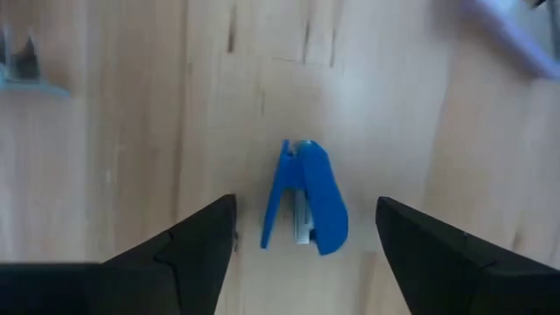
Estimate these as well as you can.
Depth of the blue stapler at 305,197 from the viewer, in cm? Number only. 10
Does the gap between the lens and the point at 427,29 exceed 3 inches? yes
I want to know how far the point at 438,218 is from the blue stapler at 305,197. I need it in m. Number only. 0.06
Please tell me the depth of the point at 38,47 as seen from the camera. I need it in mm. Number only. 98
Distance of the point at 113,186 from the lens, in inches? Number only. 4
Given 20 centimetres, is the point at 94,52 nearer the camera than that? yes
